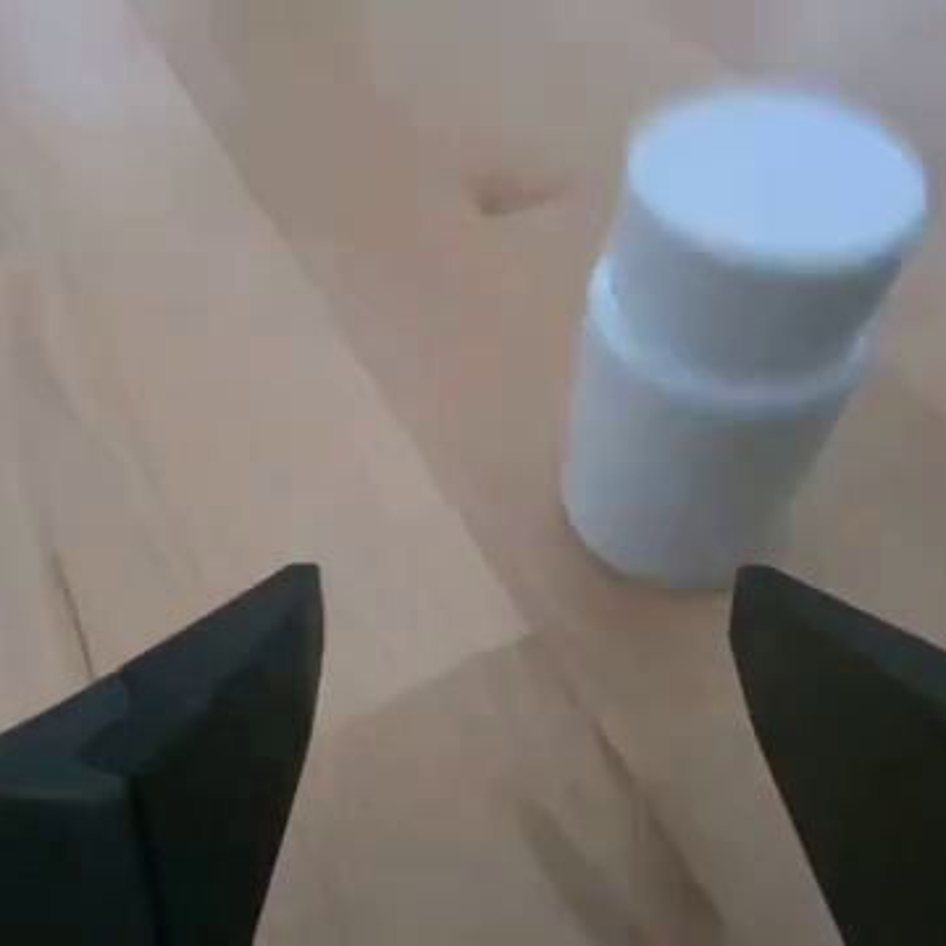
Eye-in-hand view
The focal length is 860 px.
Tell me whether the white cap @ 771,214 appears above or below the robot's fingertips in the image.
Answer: The white cap @ 771,214 appears above the robot's fingertips in the image.
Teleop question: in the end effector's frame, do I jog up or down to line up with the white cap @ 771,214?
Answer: You'd move up.
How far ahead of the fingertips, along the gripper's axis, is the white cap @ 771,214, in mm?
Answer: 20 millimeters along the approach axis.
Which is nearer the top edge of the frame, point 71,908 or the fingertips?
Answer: The fingertips are closer to the top edge than point 71,908.
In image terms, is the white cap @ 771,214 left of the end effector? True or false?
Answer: False
